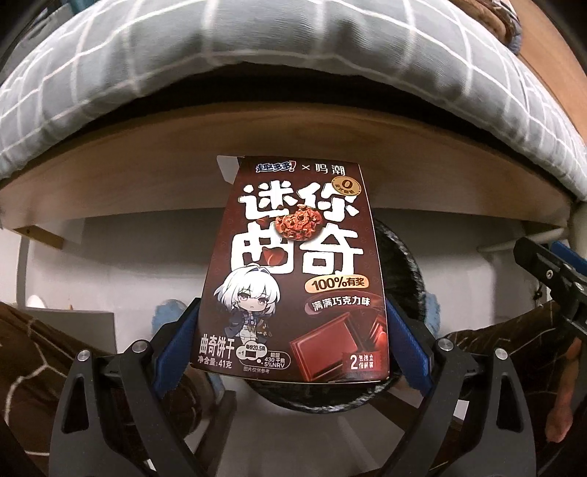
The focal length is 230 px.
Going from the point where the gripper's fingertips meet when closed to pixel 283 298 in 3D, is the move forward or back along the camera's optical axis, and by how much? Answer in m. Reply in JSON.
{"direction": "back", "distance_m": 0.030}

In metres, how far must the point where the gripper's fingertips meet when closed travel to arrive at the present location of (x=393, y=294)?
0.264

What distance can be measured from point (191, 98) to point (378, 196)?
23.8 centimetres

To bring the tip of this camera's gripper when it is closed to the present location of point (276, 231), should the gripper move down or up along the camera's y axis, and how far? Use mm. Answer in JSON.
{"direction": "up", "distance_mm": 40}

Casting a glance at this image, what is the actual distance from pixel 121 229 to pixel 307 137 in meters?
0.610

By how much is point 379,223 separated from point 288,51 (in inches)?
10.31

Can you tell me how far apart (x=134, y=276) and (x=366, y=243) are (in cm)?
59.0

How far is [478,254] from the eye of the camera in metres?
0.582

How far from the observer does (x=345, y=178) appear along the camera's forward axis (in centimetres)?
15.0

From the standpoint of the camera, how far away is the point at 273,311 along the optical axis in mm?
97

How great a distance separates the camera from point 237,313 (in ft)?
0.316

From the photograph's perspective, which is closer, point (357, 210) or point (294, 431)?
point (357, 210)

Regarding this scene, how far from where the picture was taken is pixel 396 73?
0.279 ft

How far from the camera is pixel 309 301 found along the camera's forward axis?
0.329ft

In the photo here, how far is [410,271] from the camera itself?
0.945 feet

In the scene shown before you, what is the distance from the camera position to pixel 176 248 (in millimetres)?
513

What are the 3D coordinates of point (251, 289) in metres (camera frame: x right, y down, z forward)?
(-0.019, 0.023, 0.103)

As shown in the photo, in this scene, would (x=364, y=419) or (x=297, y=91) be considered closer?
(x=297, y=91)

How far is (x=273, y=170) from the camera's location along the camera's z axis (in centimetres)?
15.3

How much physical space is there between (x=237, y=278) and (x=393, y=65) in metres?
0.135

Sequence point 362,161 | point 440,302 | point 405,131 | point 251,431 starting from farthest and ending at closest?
1. point 440,302
2. point 251,431
3. point 362,161
4. point 405,131

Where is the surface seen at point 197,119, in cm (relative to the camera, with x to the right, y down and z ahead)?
(-6.8, -8.8, 13.7)

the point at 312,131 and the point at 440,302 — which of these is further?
the point at 440,302

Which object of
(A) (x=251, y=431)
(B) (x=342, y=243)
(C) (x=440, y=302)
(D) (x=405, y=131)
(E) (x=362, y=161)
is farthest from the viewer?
(C) (x=440, y=302)

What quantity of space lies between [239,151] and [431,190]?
9.44 inches

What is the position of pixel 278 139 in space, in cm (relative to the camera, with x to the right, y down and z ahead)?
(-1.1, -8.1, 17.0)

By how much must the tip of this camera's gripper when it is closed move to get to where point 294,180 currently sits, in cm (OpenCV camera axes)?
(0.2, -7.5, 1.6)
